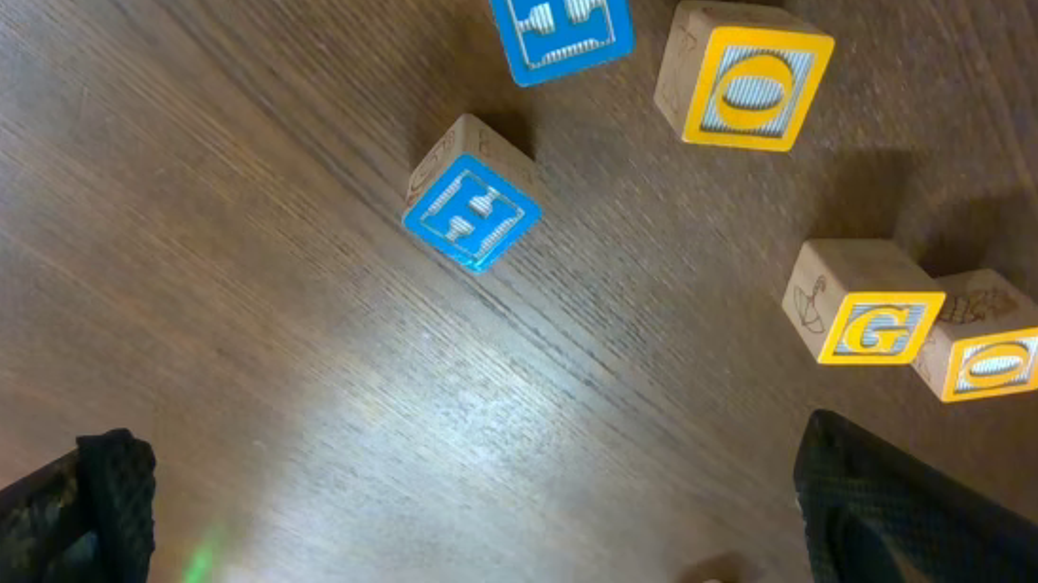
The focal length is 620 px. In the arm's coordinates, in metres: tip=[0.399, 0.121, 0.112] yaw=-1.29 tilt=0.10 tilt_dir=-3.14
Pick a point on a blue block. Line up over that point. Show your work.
Blue block: pixel (474, 212)
Where the gripper would land: (463, 194)
Error right in the image ≈ 0.003 m
Error up in the image ≈ -0.006 m
Image right, in the arm's axes = (cos(yaw), sin(yaw)) = (cos(-1.29), sin(-1.29)) = (0.277, -0.961)
Image up, in the arm's axes = (-sin(yaw), cos(yaw)) = (0.961, 0.277)
Move = error right × image right + error up × image up = 0.003 × (0.277, -0.961) + (-0.006) × (0.961, 0.277) = (-0.005, -0.005) m
Target = tip + move = (0.399, 0.121) + (-0.005, -0.005) = (0.394, 0.116) m
Length of the move = √((-0.005)² + (-0.005)²) = 0.007 m
Already lined up (within 0.02 m)? 0.007 < 0.02, so yes
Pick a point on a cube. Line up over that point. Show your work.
Cube: pixel (860, 298)
Where the gripper would land: (463, 194)
Error right in the image ≈ 0.123 m
Error up in the image ≈ -0.033 m
Image right, in the arm's axes = (cos(yaw), sin(yaw)) = (cos(-1.29), sin(-1.29)) = (0.277, -0.961)
Image up, in the arm's axes = (-sin(yaw), cos(yaw)) = (0.961, 0.277)
Move = error right × image right + error up × image up = 0.123 × (0.277, -0.961) + (-0.033) × (0.961, 0.277) = (0.002, -0.127) m
Target = tip + move = (0.399, 0.121) + (0.002, -0.127) = (0.401, -0.006) m
Length of the move = √(0.002² + (-0.127)²) = 0.127 m
Already lined up (within 0.02 m)? 0.127 ≥ 0.02, so no
